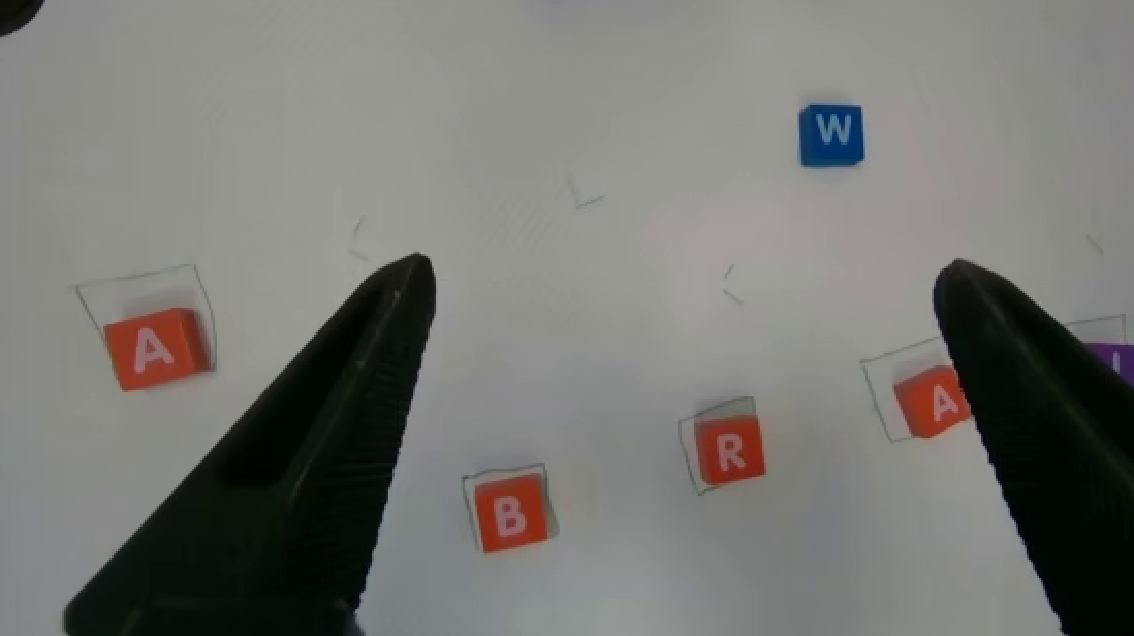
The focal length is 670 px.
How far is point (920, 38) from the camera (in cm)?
37.6
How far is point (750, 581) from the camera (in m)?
0.34
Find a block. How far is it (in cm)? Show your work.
Position in the image: (155, 343)
Endpoints: (148, 316), (164, 380)
Apparent size = sqrt((164 - 148)^2 + (380 - 316)^2) = 66 px
Actual size ≈ 2.8 cm
Depth = focal length * actual size / apparent size = 670 * 2.8 / 66 = 28.4 cm
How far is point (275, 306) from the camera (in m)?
0.30
